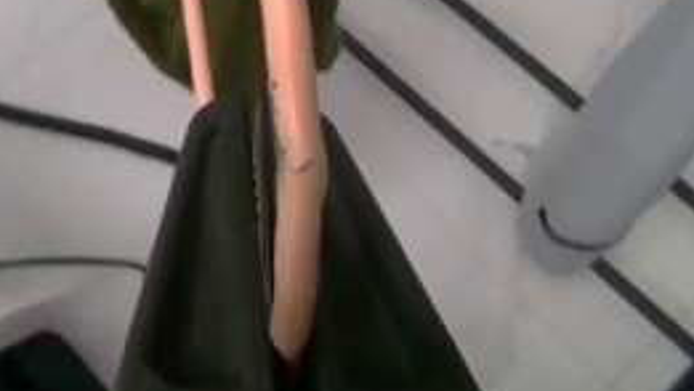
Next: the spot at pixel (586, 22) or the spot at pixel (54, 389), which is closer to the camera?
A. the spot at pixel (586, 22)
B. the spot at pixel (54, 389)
B
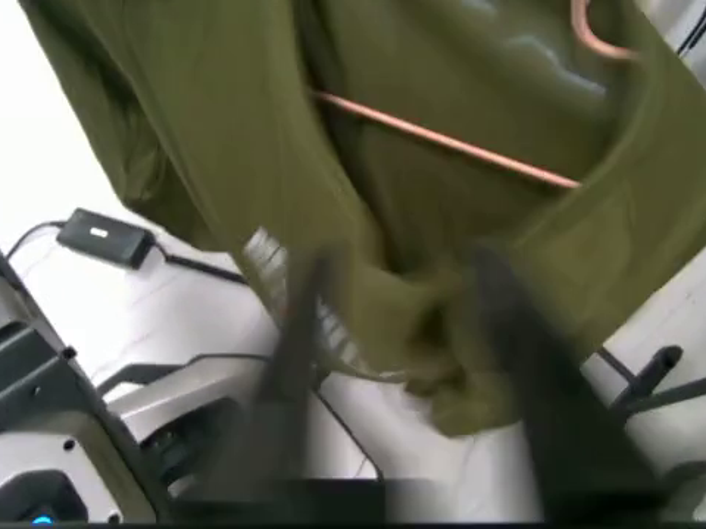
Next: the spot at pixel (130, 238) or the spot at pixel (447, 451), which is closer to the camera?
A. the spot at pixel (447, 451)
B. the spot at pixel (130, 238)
A
